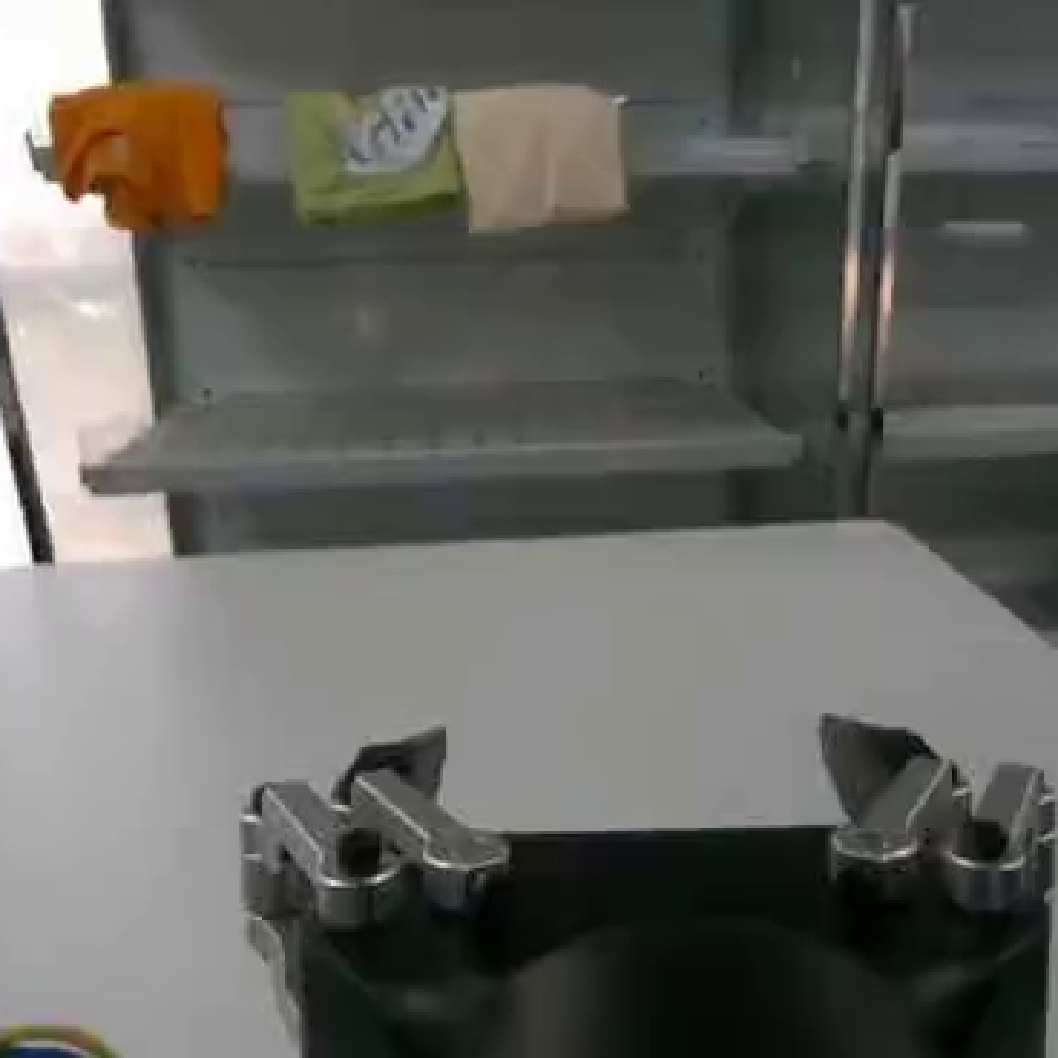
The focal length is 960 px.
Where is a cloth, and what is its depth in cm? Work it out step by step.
Position in the image: (136, 133)
Edges: (56, 156), (225, 156)
Span in the image = 225 - 56 = 169 px
Physical span ≈ 18.6 cm
Distance = focal length * physical span / span in the image = 960 * 18.6 / 169 = 105.7 cm
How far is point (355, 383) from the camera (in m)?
1.54
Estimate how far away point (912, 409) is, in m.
1.45
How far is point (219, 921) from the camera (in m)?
0.32
